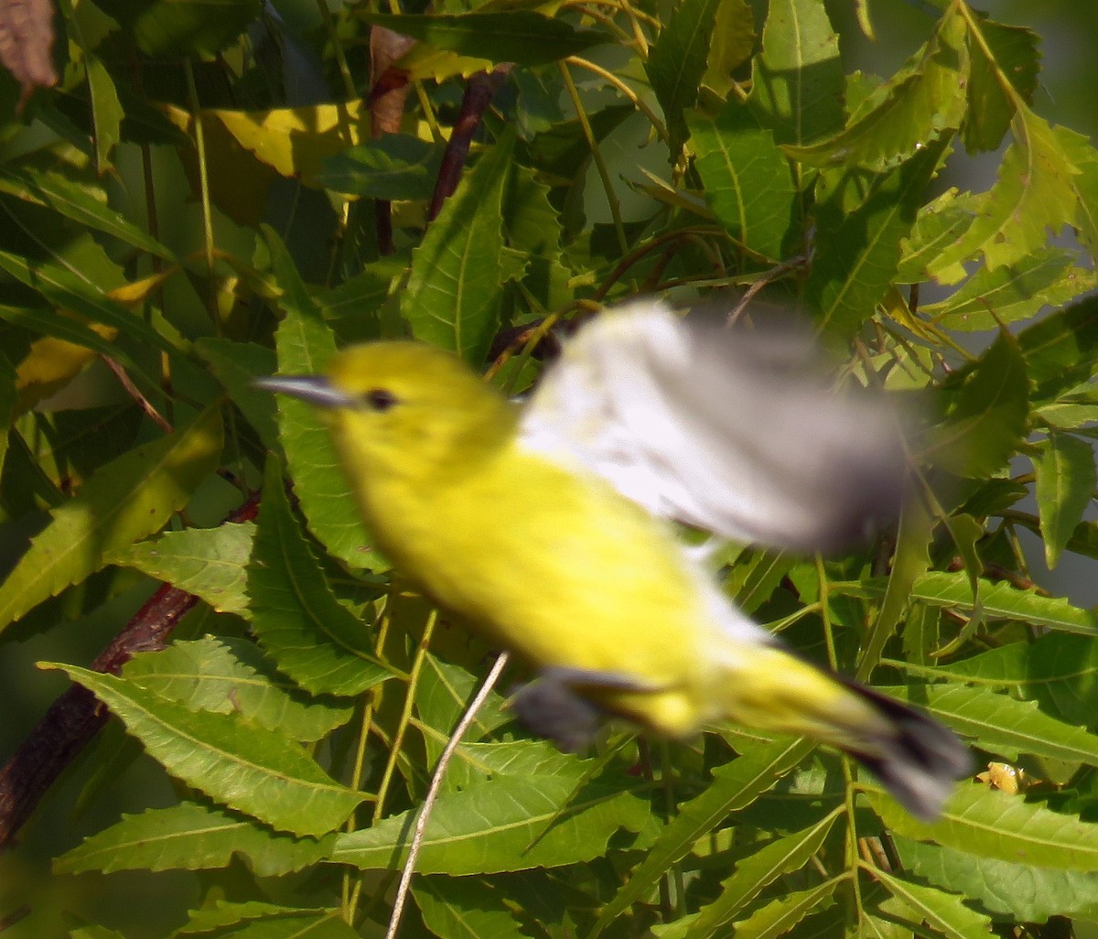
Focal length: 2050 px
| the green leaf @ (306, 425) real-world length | 6.1 cm. |
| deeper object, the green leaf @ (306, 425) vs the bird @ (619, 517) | The green leaf. |
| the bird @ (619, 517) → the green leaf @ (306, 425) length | 8.5 cm. |
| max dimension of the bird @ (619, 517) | 11.7 cm. |
